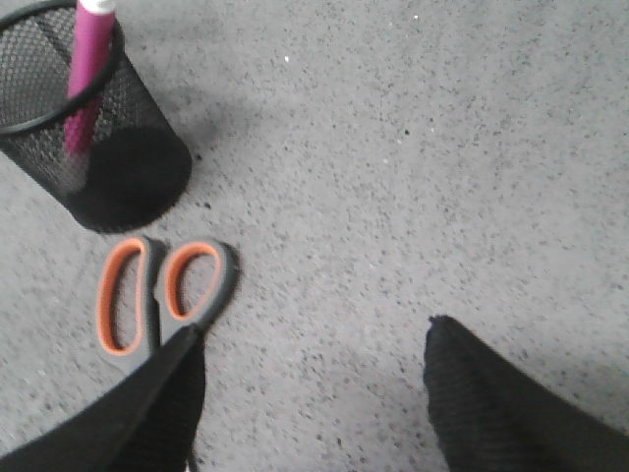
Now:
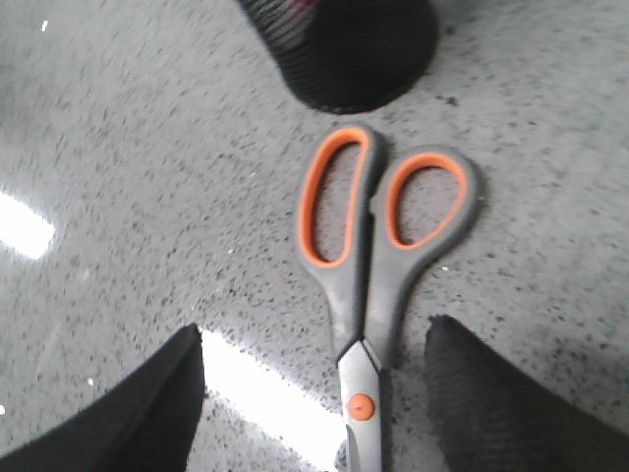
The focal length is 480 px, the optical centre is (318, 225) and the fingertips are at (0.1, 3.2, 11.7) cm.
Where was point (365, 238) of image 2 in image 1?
[153, 322]
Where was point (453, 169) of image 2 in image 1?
[213, 252]
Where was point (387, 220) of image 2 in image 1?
[168, 302]
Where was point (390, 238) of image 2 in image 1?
[172, 314]
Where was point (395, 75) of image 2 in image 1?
[162, 195]
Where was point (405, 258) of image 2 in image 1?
[184, 326]
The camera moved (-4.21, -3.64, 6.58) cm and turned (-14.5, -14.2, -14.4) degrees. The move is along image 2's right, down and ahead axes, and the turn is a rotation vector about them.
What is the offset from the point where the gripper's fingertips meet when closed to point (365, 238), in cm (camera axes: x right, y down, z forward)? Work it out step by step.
In image 1: (153, 322)
Lens distortion: small
Without the rotation = (153, 322) rotated by (14.5, 14.2, 14.4) degrees = (276, 171)
Parallax in x = 276 - 365 = -89 px
Pixels from centre = 276 - 318 = -42 px
Depth = (focal length × move right - pixels from centre × move ahead) / parallax = (480 × (-4.21) - (-42) × 6.58) / (-89) = (-2020.8 - (-276.36)) / (-89) = -1744.44 / (-89) = 19.6 cm
Right of the camera = (x - centre x) × depth / focal length = (365 - 318) × 19.6 / 480 = 1.9 cm
Down from the camera = (y - centre y) × depth / focal length = (238 - 225) × 19.6 / 480 = 0.5 cm
From the fingertips = (right, down, depth) - fingertips = (1.9, 0.5, 19.6) - (0.1, 3.2, 11.7) = (1.8, -2.7, 7.9) cm
Between the fingers? no
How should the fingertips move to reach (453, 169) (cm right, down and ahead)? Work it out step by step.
In image 1: (213, 252)
Lens distortion: small
Without the rotation = (213, 252) rotated by (14.5, 14.2, 14.4) degrees = (344, 118)
Parallax in x = 344 - 453 = -109 px
Pixels from centre = 344 - 318 = 26 px
Depth = (focal length × move right - pixels from centre × move ahead) / parallax = (480 × (-4.21) - 26 × 6.58) / (-109) = (-2020.8 - 171.08) / (-109) = -2191.88 / (-109) = 20.1 cm
Right of the camera = (x - centre x) × depth / focal length = (453 - 318) × 20.1 / 480 = 5.7 cm
Down from the camera = (y - centre y) × depth / focal length = (169 - 225) × 20.1 / 480 = -2.3 cm
From the fingertips = (right, down, depth) - fingertips = (5.7, -2.3, 20.1) - (0.1, 3.2, 11.7) = (5.6, -5.5, 8.4) cm
Between the fingers? no
